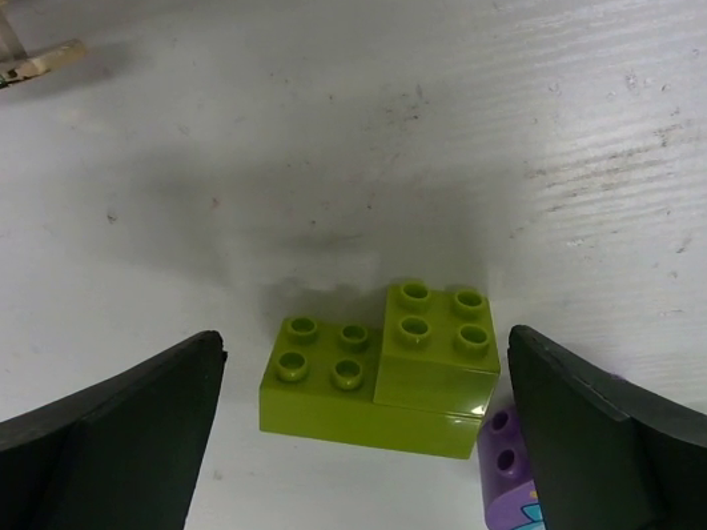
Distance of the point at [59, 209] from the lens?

roughly 15.9 cm

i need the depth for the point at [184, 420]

roughly 12.1 cm

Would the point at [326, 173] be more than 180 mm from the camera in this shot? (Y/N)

N

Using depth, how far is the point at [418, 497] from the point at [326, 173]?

roughly 14.9 cm

